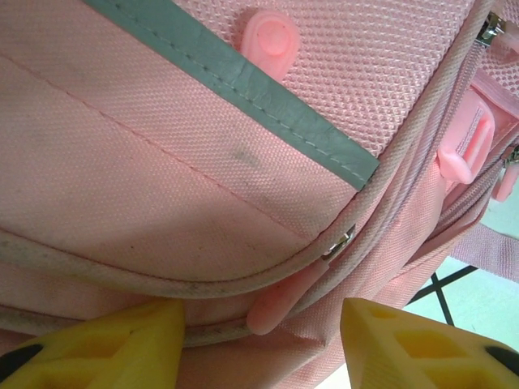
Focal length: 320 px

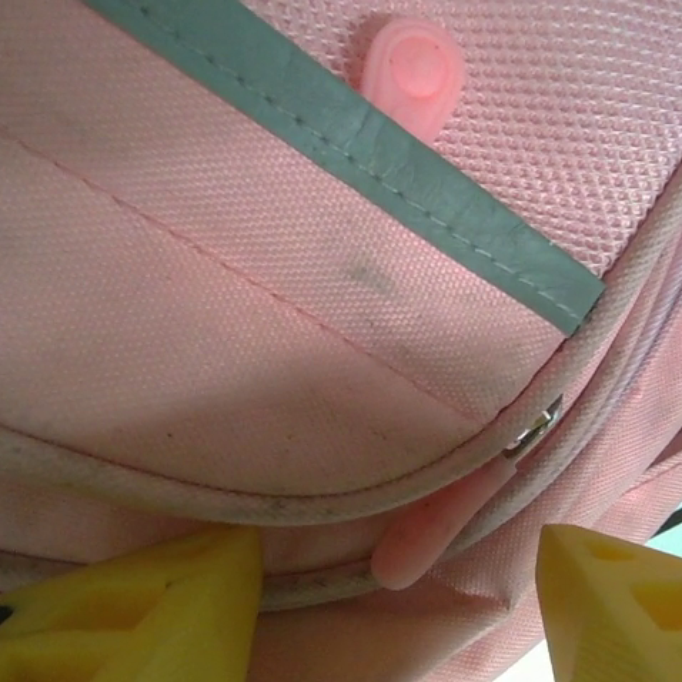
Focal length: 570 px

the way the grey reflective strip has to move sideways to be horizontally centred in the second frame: right.
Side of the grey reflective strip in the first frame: left.
